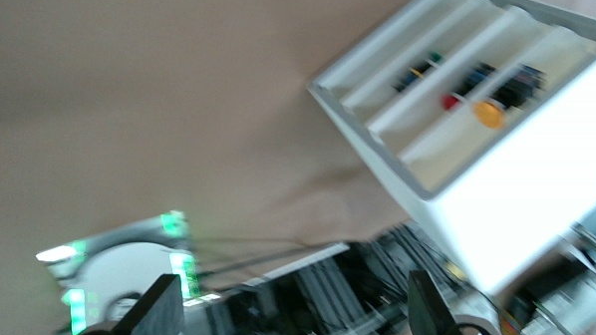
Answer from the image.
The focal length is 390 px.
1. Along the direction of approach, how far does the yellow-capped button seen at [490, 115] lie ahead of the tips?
27.5 centimetres.
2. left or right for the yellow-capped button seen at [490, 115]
Right.
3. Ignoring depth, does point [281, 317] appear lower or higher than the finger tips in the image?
Lower.
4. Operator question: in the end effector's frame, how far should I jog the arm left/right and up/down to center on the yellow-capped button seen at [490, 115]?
Right: 19.9 centimetres, up: 6.1 centimetres.
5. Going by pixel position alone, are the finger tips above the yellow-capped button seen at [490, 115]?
No.
